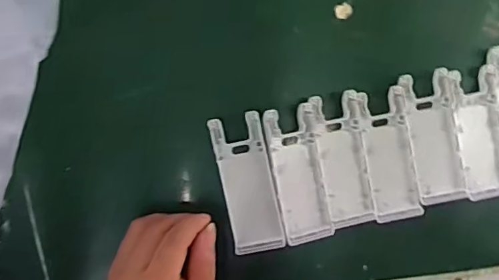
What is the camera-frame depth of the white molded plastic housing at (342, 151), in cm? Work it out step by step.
Opposite edges: (344, 92), (362, 222)
Actual span across the view ≈ 10.5 cm
Span in pixels = √((362 − 344)² + (222 − 92)²) = 131 px
Focal length ≈ 500 px
Depth = focal length × actual span / span in pixels = 500 × 10.5 / 131 = 40.1 cm
